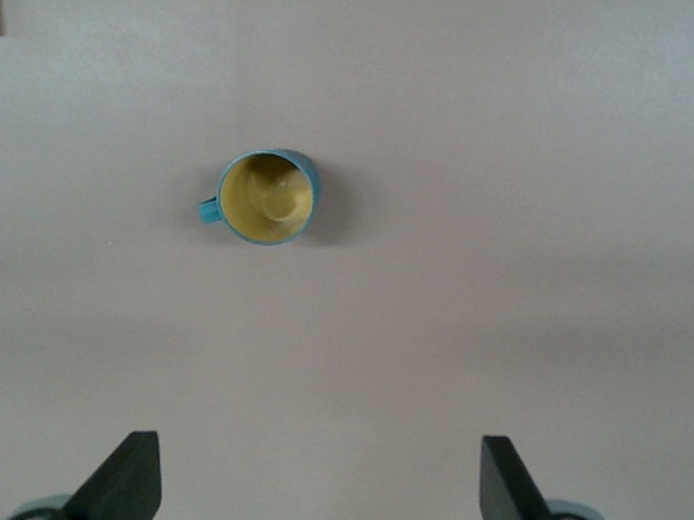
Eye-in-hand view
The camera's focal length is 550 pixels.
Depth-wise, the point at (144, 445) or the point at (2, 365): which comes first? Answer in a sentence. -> That would be the point at (144, 445).
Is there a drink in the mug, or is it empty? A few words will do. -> It looks empty
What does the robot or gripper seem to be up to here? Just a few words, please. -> Probably reaching for a mug
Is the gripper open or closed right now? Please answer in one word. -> Open
